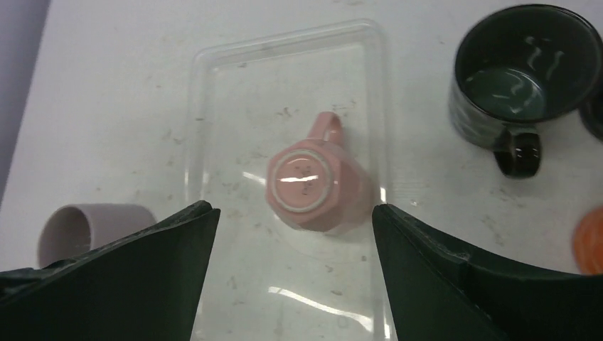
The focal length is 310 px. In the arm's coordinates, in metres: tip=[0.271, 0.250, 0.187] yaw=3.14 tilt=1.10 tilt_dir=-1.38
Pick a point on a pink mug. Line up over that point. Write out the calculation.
Pink mug: at (317, 181)
Where the gripper would land: (336, 216)
Gap right in the image: about -0.010 m
Gap up in the image: about 0.025 m
Image right, in the arm's axes = (cos(yaw), sin(yaw)) = (cos(3.14), sin(3.14)) = (-1.000, 0.002)
Image up, in the arm's axes = (-sin(yaw), cos(yaw)) = (-0.002, -1.000)
Move = gap right * image right + gap up * image up = -0.010 * (-1.000, 0.002) + 0.025 * (-0.002, -1.000) = (0.010, -0.025) m
New position = tip + move = (0.271, 0.250) + (0.010, -0.025) = (0.281, 0.225) m
Distance to move = sqrt(0.010^2 + (-0.025)^2) = 0.027 m
Already lined up (within 0.02 m)? 0.027 >= 0.02, so no
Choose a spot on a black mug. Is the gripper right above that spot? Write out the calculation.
Black mug: at (528, 70)
Where the gripper would land: (336, 216)
Gap right in the image: about 0.162 m
Gap up in the image: about 0.131 m
Image right, in the arm's axes = (cos(yaw), sin(yaw)) = (cos(3.14), sin(3.14)) = (-1.000, 0.002)
Image up, in the arm's axes = (-sin(yaw), cos(yaw)) = (-0.002, -1.000)
Move = gap right * image right + gap up * image up = 0.162 * (-1.000, 0.002) + 0.131 * (-0.002, -1.000) = (-0.162, -0.131) m
New position = tip + move = (0.271, 0.250) + (-0.162, -0.131) = (0.109, 0.119) m
Distance to move = sqrt((-0.162)^2 + (-0.131)^2) = 0.208 m
Lined up (within 0.02 m)? 0.208 >= 0.02, so no
